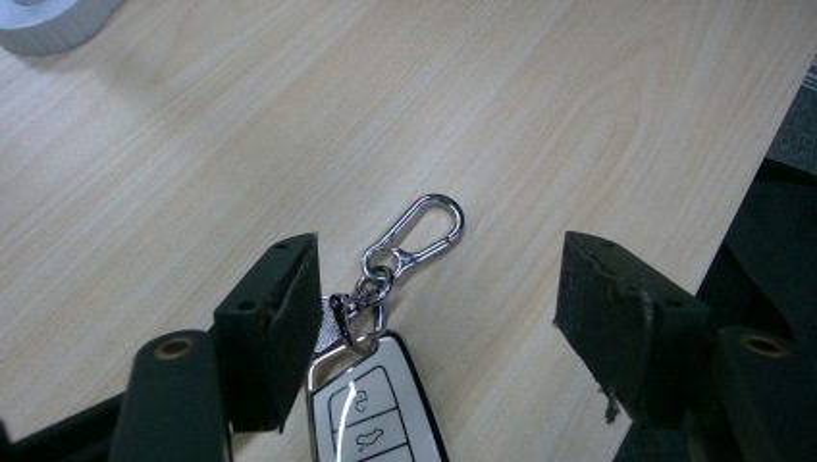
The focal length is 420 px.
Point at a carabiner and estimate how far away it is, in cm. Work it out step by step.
Position in the image: (407, 258)
Edges: (377, 280), (455, 202)
Span in pixels = sqrt((455 - 377)^2 + (280 - 202)^2) = 110 px
Real span ≈ 4.3 cm
Depth = focal length * real span / span in pixels = 420 * 4.3 / 110 = 16.4 cm
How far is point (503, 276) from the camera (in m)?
0.156
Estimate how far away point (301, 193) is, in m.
0.170
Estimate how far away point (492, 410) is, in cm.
13.7
